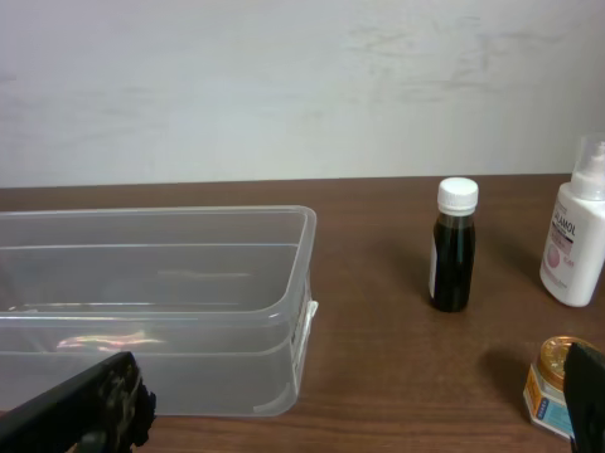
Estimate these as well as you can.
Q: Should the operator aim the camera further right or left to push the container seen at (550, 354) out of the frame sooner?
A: Left.
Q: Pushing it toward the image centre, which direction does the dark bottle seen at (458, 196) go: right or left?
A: Left.
